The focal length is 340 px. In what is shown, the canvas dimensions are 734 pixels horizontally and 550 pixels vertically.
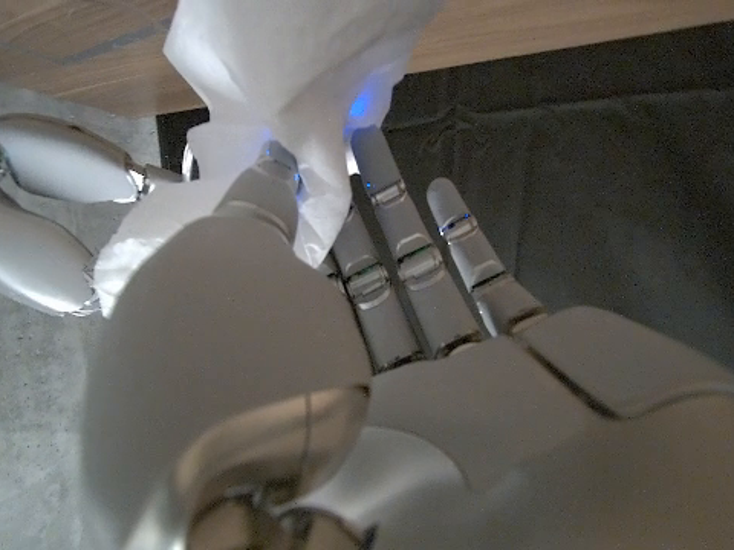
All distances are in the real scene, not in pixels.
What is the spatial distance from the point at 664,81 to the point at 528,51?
166 millimetres

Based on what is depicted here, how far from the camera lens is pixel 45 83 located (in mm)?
662

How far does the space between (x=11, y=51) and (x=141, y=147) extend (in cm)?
37.7

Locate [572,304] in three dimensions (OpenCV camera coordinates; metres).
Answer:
(0.295, 0.040, 0.500)

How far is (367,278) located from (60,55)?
72.5 cm

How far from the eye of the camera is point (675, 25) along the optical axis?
420 millimetres

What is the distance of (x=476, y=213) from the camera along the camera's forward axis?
0.548 metres

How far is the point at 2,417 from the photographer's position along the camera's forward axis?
2.156 feet

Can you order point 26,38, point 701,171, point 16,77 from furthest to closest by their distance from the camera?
1. point 16,77
2. point 26,38
3. point 701,171

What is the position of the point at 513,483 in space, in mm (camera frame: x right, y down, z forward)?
(21, 28, 50)

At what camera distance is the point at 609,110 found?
18.15 inches

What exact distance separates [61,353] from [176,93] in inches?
24.06

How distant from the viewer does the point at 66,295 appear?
182 millimetres

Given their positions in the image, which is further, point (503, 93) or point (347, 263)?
point (503, 93)

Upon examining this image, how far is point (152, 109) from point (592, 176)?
0.911 metres

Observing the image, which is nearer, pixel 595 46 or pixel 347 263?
pixel 347 263

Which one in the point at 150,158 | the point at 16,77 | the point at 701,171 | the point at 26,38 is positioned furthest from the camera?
the point at 150,158

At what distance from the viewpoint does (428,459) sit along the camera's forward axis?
5.4 centimetres

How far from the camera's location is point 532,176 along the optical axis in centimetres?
50.8

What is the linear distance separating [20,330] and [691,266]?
1.172 m

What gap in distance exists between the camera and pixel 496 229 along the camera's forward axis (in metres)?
0.537

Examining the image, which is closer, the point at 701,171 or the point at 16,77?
the point at 701,171

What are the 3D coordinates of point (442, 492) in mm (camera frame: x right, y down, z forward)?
(11, 31, 51)
